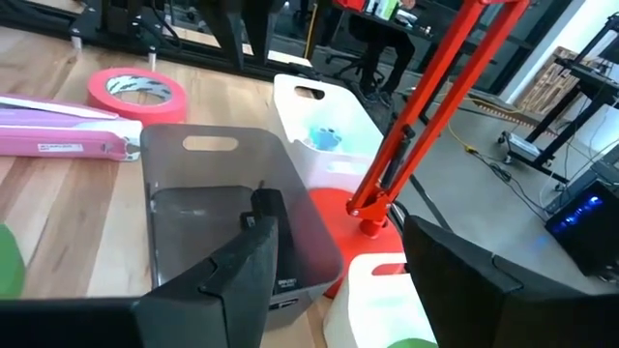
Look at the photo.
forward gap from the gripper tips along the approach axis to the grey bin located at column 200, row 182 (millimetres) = 238
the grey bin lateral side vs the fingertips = left
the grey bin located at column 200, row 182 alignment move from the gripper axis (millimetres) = left: 144, down: 79
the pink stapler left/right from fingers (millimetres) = left: 277
